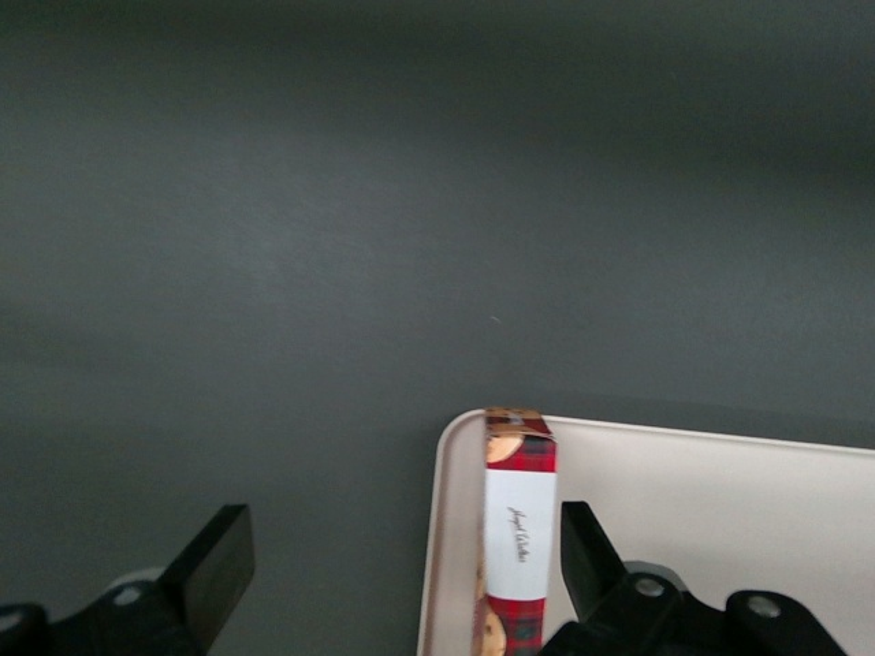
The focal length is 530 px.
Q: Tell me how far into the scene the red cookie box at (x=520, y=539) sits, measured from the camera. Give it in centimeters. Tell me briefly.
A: 29.1 cm, roughly.
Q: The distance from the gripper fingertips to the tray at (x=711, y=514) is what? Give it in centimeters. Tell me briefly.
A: The tray at (x=711, y=514) is 29.8 cm away.
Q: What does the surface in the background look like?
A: Plain, smooth and dark grey
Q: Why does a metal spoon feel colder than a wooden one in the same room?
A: Metal conducts heat away from your hand faster than wood does.
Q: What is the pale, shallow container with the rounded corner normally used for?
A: Holding or carrying things
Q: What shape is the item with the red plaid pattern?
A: A long, narrow rectangular box
